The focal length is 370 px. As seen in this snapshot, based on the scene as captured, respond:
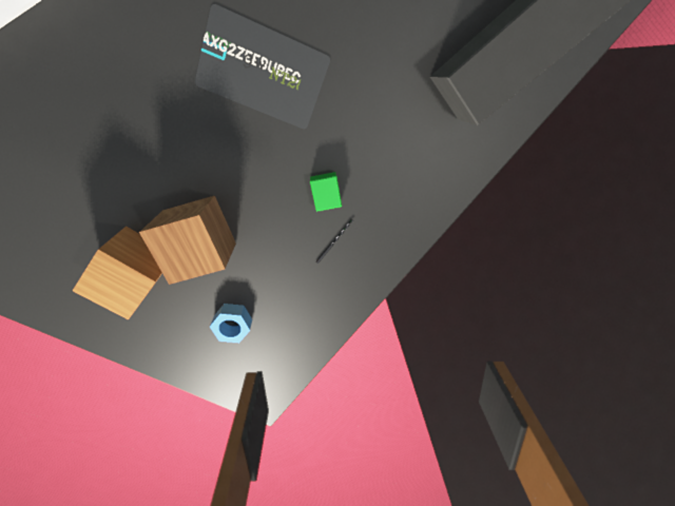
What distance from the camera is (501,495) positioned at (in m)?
0.48

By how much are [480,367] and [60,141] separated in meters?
0.63

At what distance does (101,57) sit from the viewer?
255 mm

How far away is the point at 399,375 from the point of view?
1.48m

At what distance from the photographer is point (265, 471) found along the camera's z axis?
5.585ft

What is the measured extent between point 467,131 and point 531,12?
0.09 m

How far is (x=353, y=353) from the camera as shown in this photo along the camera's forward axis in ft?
4.65

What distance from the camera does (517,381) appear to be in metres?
0.55

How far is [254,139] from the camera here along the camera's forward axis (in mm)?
286

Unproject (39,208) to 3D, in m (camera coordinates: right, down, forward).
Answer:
(-0.243, -0.036, 0.300)

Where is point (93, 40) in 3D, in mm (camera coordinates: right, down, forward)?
(-166, -145, 251)

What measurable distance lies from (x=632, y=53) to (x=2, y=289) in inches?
40.66

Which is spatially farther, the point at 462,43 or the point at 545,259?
the point at 545,259

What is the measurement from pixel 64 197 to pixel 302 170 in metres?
0.19

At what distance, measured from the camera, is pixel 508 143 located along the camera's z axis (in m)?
0.30
